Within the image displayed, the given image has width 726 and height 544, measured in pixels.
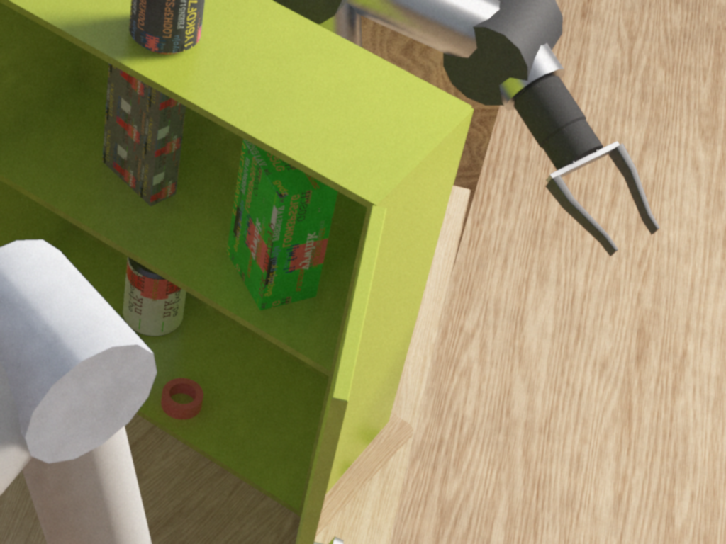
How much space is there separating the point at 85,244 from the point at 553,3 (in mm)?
671

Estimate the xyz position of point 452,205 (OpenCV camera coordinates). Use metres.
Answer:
(0.125, -0.093, 2.352)

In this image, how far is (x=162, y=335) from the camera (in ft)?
6.83

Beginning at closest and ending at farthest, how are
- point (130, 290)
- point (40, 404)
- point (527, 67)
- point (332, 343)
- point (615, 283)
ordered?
point (40, 404) → point (332, 343) → point (527, 67) → point (130, 290) → point (615, 283)

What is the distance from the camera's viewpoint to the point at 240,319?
5.893 feet

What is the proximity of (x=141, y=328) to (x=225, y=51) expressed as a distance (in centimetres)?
48.4

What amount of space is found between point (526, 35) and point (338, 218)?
0.30 metres

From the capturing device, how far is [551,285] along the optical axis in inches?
136.35

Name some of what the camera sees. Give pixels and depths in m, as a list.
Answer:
- box (278, 228): 1.720 m

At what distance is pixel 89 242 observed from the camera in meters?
2.18

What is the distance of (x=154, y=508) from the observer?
1.92 meters

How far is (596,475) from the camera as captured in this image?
313.2 centimetres

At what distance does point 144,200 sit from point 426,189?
36.2 centimetres

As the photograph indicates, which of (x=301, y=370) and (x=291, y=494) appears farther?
(x=301, y=370)

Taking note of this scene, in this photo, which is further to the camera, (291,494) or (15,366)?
(291,494)

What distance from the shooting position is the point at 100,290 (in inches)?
83.60

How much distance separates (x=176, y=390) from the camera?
2.02m

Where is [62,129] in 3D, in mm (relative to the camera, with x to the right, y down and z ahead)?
(-347, -164, 1952)
